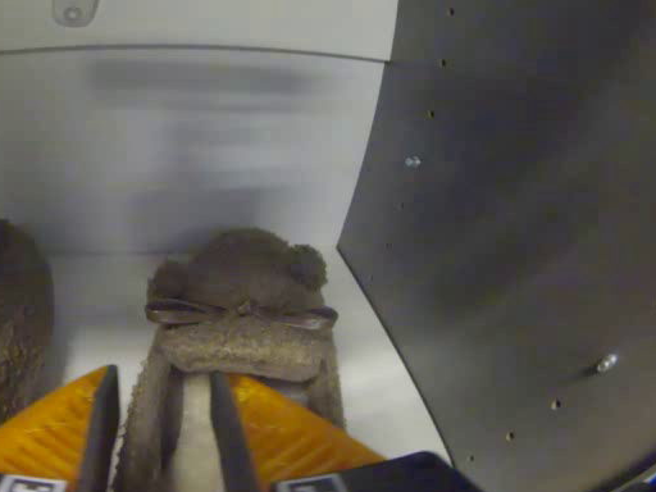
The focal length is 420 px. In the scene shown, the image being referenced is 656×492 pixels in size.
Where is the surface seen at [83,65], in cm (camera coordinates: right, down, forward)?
(-11.7, -10.6, 16.7)

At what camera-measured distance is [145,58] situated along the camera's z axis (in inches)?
7.03

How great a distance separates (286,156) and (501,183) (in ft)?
0.44

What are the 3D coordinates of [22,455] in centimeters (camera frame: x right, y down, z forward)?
(-6.7, 6.3, 7.0)

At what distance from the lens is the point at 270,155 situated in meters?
0.25

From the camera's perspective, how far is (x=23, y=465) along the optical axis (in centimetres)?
6.7

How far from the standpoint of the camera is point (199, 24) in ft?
0.58

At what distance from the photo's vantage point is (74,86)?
17.2 centimetres

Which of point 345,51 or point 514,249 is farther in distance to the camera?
point 345,51

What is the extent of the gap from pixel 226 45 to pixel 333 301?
0.18 metres

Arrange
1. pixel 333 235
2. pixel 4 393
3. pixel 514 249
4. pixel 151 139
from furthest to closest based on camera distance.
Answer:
pixel 333 235
pixel 151 139
pixel 514 249
pixel 4 393

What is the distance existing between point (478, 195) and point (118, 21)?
0.642ft

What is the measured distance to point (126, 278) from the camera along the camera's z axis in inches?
9.46

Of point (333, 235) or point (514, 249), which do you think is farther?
point (333, 235)

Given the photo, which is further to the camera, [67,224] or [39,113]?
[67,224]

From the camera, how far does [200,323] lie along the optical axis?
137mm

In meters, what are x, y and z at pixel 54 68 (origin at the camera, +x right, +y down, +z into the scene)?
(-0.132, -0.105, 0.161)

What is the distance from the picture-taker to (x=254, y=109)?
22.1 centimetres

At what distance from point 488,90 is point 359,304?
0.526 ft

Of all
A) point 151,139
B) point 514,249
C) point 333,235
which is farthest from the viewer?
point 333,235

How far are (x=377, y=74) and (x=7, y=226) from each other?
8.93 inches

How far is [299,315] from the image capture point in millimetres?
153

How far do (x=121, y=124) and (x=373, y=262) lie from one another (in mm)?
179
